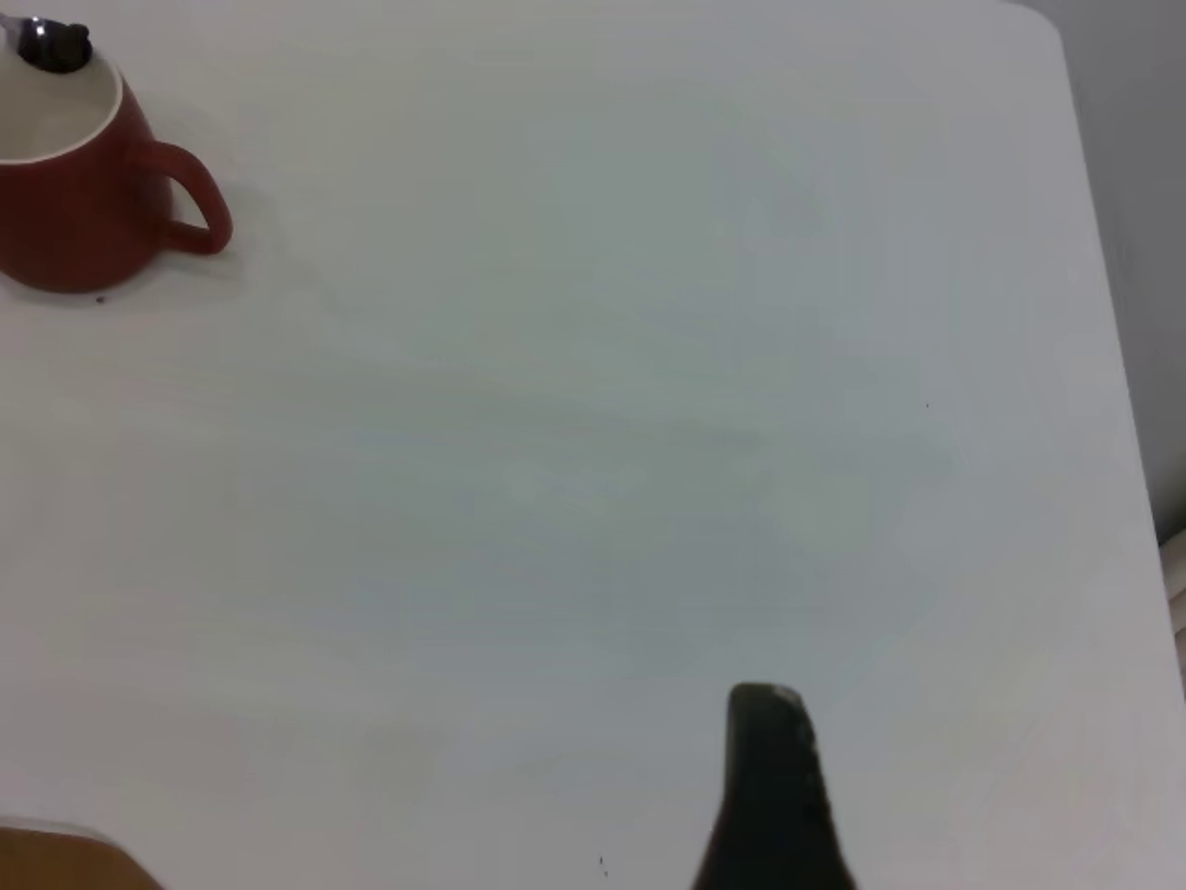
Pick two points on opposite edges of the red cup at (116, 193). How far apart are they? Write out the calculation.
Actual size ≈ 10.4 cm
Edges: (116, 69), (116, 282)
Size in pixels = 282 - 69 = 213 px
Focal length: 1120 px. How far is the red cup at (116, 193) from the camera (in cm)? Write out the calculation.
Depth = focal length * actual size / size in pixels = 1120 * 10.4 / 213 = 54.7 cm
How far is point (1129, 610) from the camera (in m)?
0.521
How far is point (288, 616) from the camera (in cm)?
48.6
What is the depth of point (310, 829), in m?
0.444
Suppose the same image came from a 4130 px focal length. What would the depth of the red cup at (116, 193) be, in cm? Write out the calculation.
Depth = focal length * actual size / size in pixels = 4130 * 10.4 / 213 = 201.7 cm
